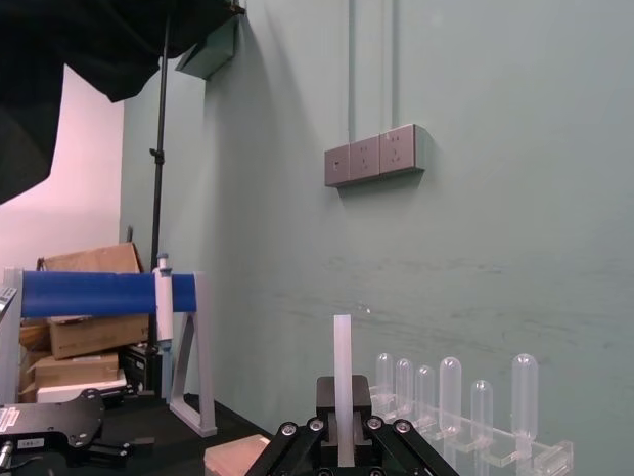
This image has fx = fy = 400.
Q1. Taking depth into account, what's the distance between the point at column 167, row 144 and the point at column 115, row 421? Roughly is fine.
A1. roughly 1.5 metres

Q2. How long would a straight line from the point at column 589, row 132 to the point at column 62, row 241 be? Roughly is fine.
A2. roughly 2.5 metres

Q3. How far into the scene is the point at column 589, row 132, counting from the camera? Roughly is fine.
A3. roughly 0.6 metres

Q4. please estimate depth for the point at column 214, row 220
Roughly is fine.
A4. roughly 1.5 metres

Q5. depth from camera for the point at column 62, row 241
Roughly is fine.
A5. roughly 2.3 metres

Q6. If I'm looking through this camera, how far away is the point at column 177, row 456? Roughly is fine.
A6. roughly 0.6 metres

